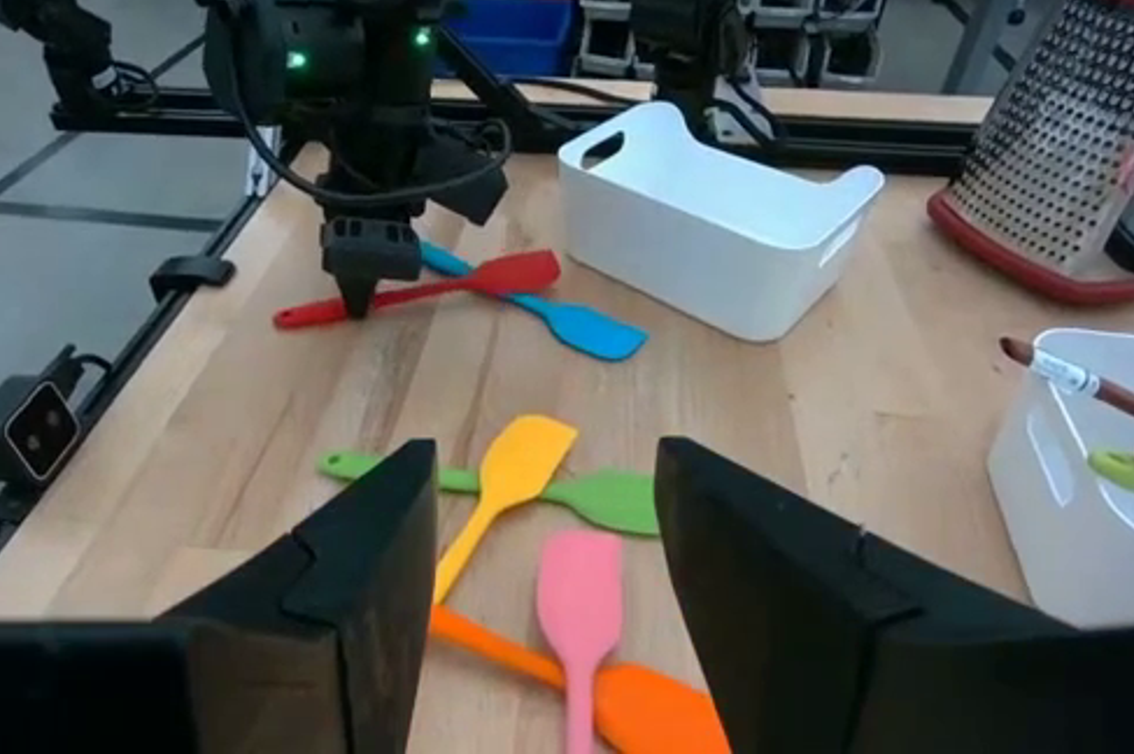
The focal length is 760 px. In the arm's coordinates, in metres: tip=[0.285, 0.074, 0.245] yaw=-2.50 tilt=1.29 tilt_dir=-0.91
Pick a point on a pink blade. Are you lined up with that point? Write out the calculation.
Pink blade: at (578, 589)
Where the gripper would land if lowered straight down: below the picture
Gap right in the picture ≈ 0.025 m
Gap up in the picture ≈ 0.136 m
Picture right, in the arm's axes = (cos(yaw), sin(yaw)) = (cos(-2.50), sin(-2.50)) = (-0.801, -0.598)
Picture up, in the arm's axes = (-sin(yaw), cos(yaw)) = (0.598, -0.801)
Move = gap right × picture right + gap up × picture up = 0.025 × (-0.801, -0.598) + 0.136 × (0.598, -0.801) = (0.061, -0.124) m
Goal = tip + move = (0.285, 0.074) + (0.061, -0.124) = (0.346, -0.050) m
Length of the move = √(0.061² + (-0.124)²) = 0.138 m
Lined up (within 0.02 m)? 0.138 ≥ 0.02, so no
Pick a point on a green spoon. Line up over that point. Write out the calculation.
Green spoon: at (611, 496)
Where the gripper would land if lowered straight down: below the picture
Gap right in the picture ≈ 0.049 m
Gap up in the picture ≈ 0.201 m
Picture right, in the arm's axes = (cos(yaw), sin(yaw)) = (cos(-2.50), sin(-2.50)) = (-0.801, -0.598)
Picture up, in the arm's axes = (-sin(yaw), cos(yaw)) = (0.598, -0.801)
Move = gap right × picture right + gap up × picture up = 0.049 × (-0.801, -0.598) + 0.201 × (0.598, -0.801) = (0.081, -0.190) m
Goal = tip + move = (0.285, 0.074) + (0.081, -0.190) = (0.366, -0.116) m
Length of the move = √(0.081² + (-0.190)²) = 0.207 m
Already lined up (within 0.02 m)? 0.207 ≥ 0.02, so no
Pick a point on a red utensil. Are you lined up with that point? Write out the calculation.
Red utensil: at (522, 273)
Where the gripper would land if lowered straight down: below the picture
Gap right in the picture ≈ 0.011 m
Gap up in the picture ≈ 0.394 m
Picture right, in the arm's axes = (cos(yaw), sin(yaw)) = (cos(-2.50), sin(-2.50)) = (-0.801, -0.598)
Picture up, in the arm's axes = (-sin(yaw), cos(yaw)) = (0.598, -0.801)
Move = gap right × picture right + gap up × picture up = 0.011 × (-0.801, -0.598) + 0.394 × (0.598, -0.801) = (0.227, -0.322) m
Goal = tip + move = (0.285, 0.074) + (0.227, -0.322) = (0.512, -0.248) m
Length of the move = √(0.227² + (-0.322)²) = 0.394 m
Lined up (within 0.02 m)? 0.394 ≥ 0.02, so no
